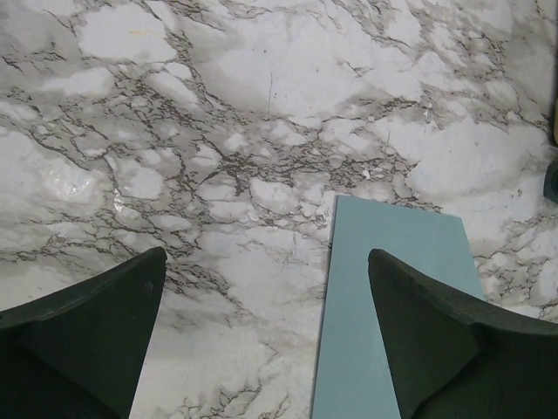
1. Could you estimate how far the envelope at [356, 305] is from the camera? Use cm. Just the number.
28.0
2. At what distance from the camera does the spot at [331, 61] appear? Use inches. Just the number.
10.9
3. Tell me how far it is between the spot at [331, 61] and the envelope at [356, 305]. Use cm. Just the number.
20.0
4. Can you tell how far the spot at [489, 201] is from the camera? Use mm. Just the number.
334
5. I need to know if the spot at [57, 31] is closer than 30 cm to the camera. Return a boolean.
true
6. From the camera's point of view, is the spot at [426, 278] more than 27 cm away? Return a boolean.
false
